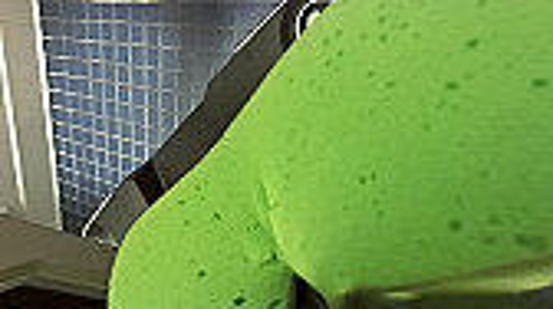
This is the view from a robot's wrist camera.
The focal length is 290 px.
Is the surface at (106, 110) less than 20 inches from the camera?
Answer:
no
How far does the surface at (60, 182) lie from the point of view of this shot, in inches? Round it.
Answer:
approx. 40 inches
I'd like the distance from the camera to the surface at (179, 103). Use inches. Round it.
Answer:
approx. 28 inches
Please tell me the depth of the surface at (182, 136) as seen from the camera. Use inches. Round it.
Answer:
approx. 18 inches
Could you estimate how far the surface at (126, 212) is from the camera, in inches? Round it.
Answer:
approx. 18 inches
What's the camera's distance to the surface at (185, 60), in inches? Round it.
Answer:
approx. 27 inches
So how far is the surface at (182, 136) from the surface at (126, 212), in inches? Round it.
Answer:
approx. 6 inches
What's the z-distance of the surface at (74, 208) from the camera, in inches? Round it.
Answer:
approx. 40 inches
